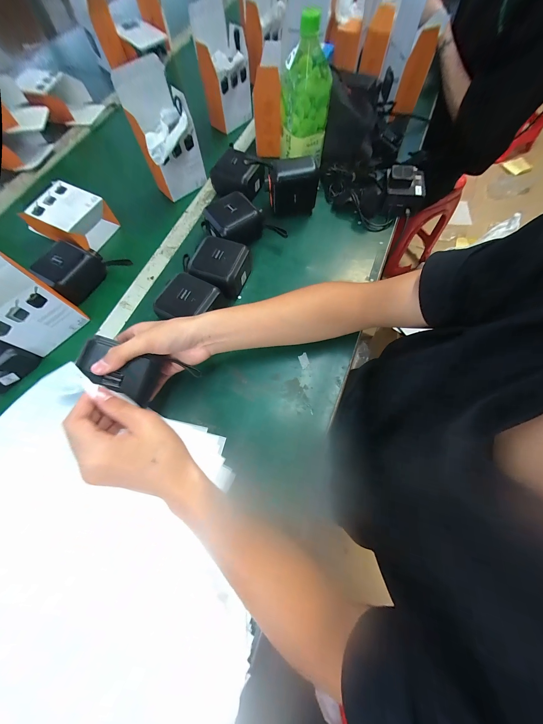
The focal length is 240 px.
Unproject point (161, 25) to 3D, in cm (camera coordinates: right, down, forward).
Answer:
(-34.9, -107.0, 76.9)

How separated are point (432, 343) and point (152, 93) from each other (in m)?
0.633

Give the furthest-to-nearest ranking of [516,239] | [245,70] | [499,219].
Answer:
[499,219] → [245,70] → [516,239]

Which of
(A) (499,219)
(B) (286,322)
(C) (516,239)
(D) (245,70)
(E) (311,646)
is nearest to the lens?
(C) (516,239)

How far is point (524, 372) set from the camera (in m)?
0.174

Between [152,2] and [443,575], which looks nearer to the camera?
[443,575]

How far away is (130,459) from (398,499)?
271 mm

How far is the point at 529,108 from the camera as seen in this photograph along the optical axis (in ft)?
2.092

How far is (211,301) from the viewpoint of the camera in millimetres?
400

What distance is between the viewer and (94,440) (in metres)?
0.223

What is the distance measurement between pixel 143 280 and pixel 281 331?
30.9 cm

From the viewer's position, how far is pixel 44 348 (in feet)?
1.381

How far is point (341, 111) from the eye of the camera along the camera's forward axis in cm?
48.2

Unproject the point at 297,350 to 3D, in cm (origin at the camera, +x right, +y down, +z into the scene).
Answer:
(4.4, -2.0, 40.7)

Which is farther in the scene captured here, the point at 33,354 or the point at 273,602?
the point at 33,354

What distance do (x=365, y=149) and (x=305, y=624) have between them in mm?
743

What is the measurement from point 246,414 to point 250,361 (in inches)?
3.42

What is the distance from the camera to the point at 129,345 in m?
0.285

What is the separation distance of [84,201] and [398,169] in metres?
0.614

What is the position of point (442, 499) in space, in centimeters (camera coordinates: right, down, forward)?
(13.8, 11.1, 19.5)

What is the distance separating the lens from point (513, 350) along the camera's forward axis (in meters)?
0.183

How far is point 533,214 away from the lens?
1.573 m

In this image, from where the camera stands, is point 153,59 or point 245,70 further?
point 245,70
